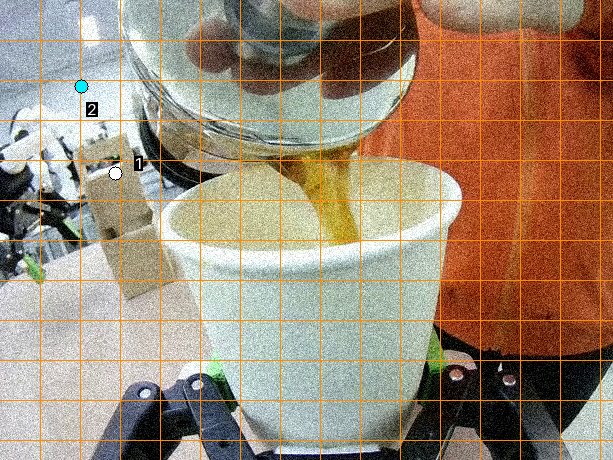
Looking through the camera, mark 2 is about 4.81 m away.
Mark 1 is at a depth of 0.48 m.
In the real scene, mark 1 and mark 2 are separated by 6.25 m, point to point.
